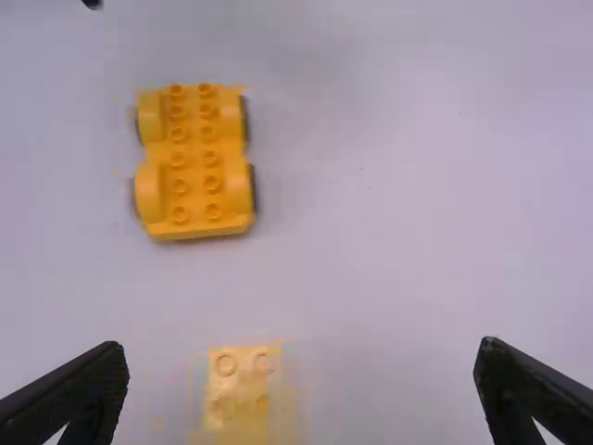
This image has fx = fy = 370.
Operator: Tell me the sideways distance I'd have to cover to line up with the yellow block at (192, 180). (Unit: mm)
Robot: 56mm to the left, more or less.
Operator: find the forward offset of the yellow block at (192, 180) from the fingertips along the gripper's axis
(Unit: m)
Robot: Still 0.109m.
